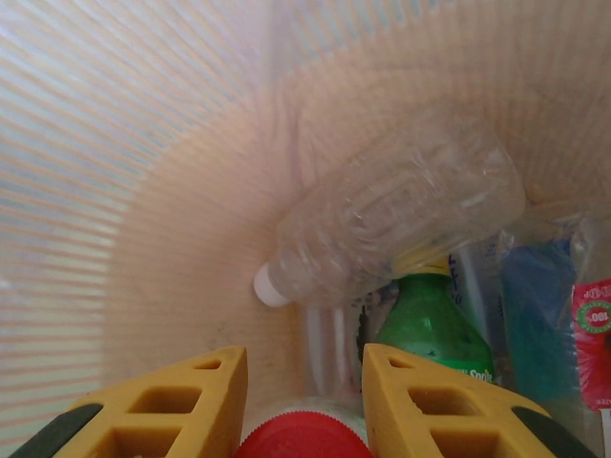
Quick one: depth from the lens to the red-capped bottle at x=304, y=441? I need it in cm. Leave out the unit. 7.1
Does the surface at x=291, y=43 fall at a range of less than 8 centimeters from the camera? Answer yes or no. No
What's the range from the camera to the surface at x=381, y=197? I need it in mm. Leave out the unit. 166
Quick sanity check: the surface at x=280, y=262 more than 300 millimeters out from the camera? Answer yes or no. No
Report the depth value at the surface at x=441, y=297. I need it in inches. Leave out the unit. 7.8
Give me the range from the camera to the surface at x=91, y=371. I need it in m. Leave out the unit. 0.150
